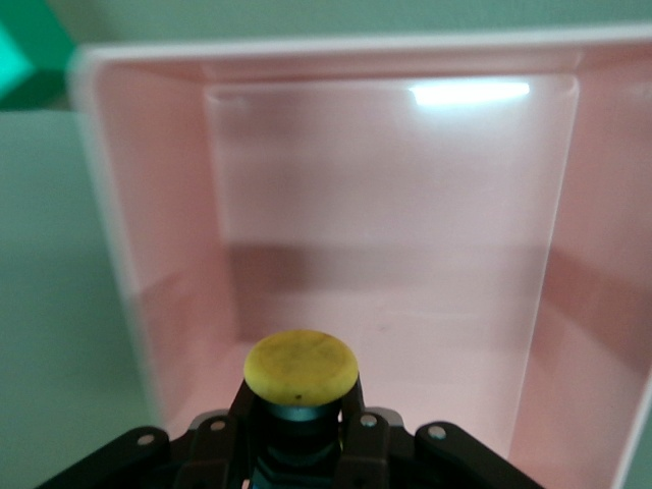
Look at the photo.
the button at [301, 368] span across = 4 centimetres.
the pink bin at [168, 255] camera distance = 22 centimetres.
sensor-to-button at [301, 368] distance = 13 centimetres.
